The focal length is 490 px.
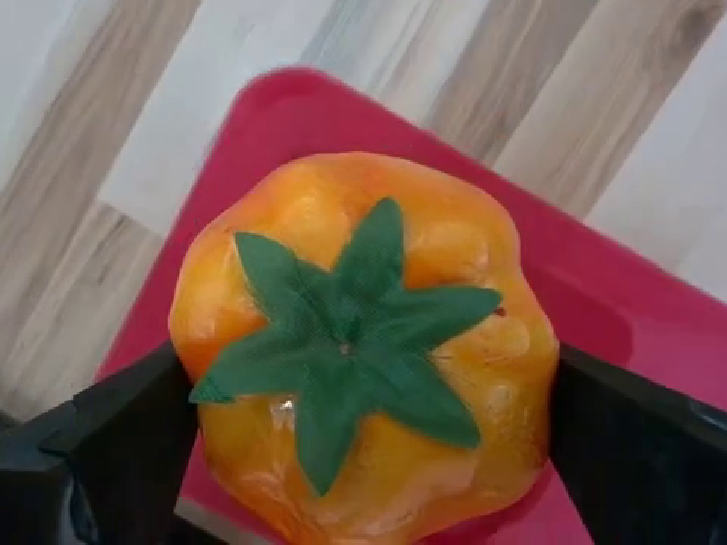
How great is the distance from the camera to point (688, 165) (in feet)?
0.687

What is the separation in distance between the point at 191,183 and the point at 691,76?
0.670 feet

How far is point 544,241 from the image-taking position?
0.208 meters

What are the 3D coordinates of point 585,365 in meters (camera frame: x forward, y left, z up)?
(0.092, -0.040, -0.017)

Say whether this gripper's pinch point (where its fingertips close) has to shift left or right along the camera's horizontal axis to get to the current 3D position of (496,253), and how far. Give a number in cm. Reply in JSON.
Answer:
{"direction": "right", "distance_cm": 2.2}

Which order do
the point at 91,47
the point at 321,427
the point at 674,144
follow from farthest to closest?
the point at 674,144
the point at 91,47
the point at 321,427

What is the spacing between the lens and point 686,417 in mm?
72

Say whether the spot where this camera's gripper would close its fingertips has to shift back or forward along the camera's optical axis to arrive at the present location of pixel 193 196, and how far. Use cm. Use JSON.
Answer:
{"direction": "forward", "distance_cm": 8.7}

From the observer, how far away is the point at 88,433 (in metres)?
0.061

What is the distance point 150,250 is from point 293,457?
15.1 centimetres

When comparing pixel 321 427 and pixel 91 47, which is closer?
pixel 321 427

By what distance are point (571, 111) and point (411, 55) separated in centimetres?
6.8

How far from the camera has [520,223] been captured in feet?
0.674

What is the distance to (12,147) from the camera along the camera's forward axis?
0.190m

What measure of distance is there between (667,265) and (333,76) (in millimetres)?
158

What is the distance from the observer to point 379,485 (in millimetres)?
76

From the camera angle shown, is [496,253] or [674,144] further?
[674,144]

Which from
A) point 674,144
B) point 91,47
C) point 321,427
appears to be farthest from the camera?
point 674,144

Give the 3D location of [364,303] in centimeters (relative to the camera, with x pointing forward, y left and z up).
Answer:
(7.8, 0.0, -0.5)

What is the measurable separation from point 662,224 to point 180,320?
20.2 cm

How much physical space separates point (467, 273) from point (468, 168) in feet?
0.424

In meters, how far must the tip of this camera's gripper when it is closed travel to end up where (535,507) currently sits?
0.158

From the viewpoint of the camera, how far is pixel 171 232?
7.81 inches

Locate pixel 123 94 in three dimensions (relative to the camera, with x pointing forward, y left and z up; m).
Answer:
(0.191, 0.098, 0.072)

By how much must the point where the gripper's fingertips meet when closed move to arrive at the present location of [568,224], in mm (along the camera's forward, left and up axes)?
(99, -83, 40)

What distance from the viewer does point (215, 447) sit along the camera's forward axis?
8.3cm
